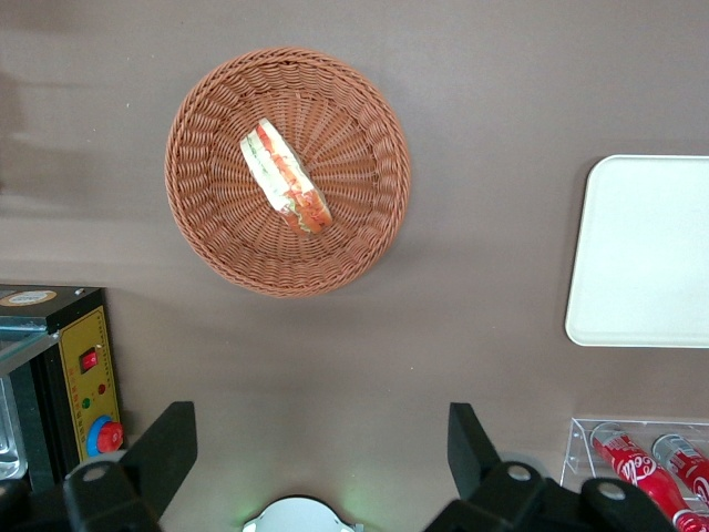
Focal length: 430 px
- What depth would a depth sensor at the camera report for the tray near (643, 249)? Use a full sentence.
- The camera sees the tray near (643, 249) at a depth of 0.581 m.
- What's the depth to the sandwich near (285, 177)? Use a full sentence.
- The camera's distance to the sandwich near (285, 177) comes out to 0.459 m.
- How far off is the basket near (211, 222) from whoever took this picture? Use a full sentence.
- The estimated depth of the basket near (211, 222) from the camera is 0.562 m.
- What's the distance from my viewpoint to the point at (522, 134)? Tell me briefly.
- The point at (522, 134) is at a depth of 0.547 m.
